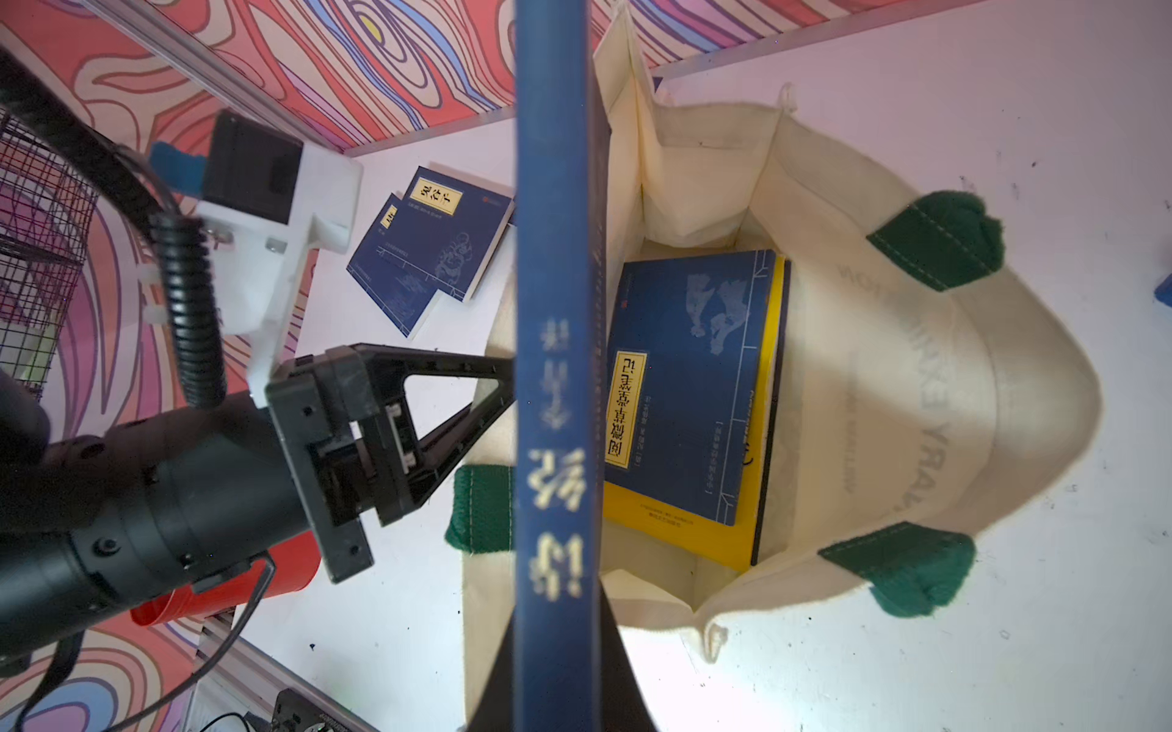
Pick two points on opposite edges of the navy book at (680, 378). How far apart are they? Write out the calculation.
Actual size ≈ 18.4 cm
Opposite edges: (660, 501), (700, 256)
Apparent size = √((700 - 660)² + (501 - 256)²) = 248 px
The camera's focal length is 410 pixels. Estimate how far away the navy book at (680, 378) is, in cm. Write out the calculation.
Depth = focal length × actual size / apparent size = 410 × 18.4 / 248 = 30.4 cm
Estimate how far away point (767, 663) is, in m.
0.315
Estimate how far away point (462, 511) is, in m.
0.207
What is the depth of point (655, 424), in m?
0.324
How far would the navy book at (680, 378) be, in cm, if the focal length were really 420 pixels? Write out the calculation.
Depth = focal length × actual size / apparent size = 420 × 18.4 / 248 = 31.2 cm
